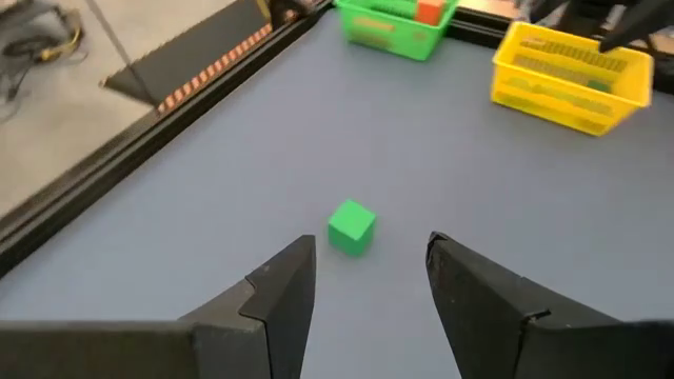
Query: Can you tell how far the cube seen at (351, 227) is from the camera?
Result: 27.0 cm
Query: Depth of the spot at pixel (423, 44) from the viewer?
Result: 45.3 cm
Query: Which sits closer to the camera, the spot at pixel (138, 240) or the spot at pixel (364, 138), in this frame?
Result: The spot at pixel (138, 240)
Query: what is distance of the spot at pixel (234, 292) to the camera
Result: 6.8 cm
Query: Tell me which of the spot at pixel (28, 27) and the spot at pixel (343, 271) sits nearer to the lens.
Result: The spot at pixel (343, 271)
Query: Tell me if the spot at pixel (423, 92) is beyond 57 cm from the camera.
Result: No
